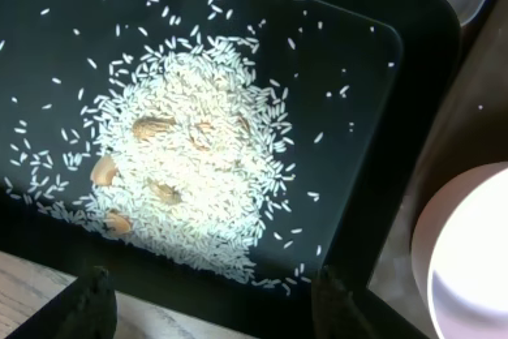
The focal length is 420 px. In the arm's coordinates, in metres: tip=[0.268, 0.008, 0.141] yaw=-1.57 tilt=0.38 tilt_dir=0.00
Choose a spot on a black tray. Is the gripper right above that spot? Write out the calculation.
Black tray: pixel (361, 0)
Going straight down, the gripper lands at: (208, 180)
Offset right in the image ≈ 0.079 m
Offset up in the image ≈ 0.097 m
Image right, in the arm's axes = (cos(yaw), sin(yaw)) = (cos(-1.57), sin(-1.57)) = (0.001, -1.000)
Image up, in the arm's axes = (-sin(yaw), cos(yaw)) = (1.000, 0.001)
Move = offset right * image right + offset up * image up = 0.079 * (0.001, -1.000) + 0.097 * (1.000, 0.001) = (0.097, -0.079) m
Target = tip + move = (0.268, 0.008) + (0.097, -0.079) = (0.365, -0.071) m
Distance to move = sqrt(0.097^2 + (-0.079)^2) = 0.125 m
Lined up (within 0.02 m)? 0.125 >= 0.02, so no
